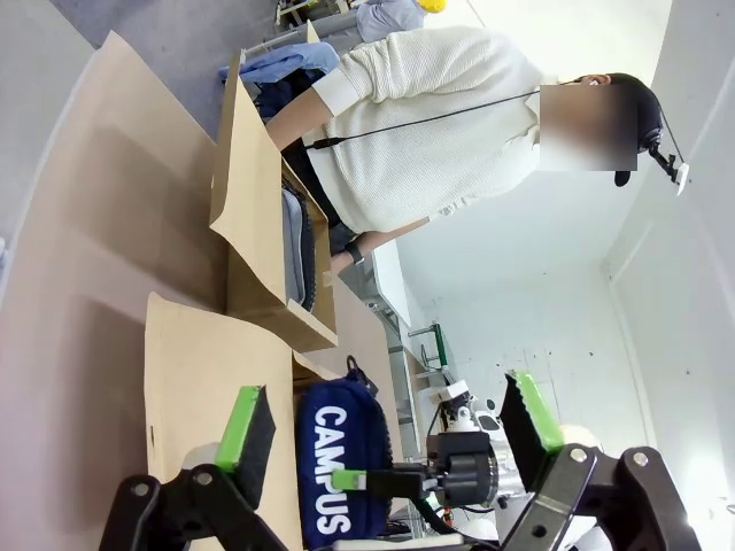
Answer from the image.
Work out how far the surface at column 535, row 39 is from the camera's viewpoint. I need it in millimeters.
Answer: About 2453 millimeters.
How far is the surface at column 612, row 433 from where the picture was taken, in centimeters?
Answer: The camera is 326.1 centimeters from the surface at column 612, row 433.
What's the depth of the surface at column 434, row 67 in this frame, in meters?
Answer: It's 0.762 meters away.
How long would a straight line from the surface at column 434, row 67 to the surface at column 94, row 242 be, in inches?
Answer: My estimate is 27.9 inches.
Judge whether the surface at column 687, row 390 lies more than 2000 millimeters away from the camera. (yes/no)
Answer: yes
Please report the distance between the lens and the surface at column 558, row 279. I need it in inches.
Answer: 162.8 inches.
